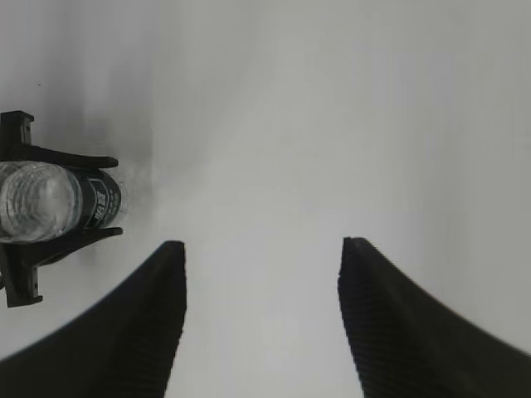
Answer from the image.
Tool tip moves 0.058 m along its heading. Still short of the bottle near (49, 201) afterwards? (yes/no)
Yes

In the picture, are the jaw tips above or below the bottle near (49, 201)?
Below

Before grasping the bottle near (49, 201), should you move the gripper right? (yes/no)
No

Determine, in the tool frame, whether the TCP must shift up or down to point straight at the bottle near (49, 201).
Down

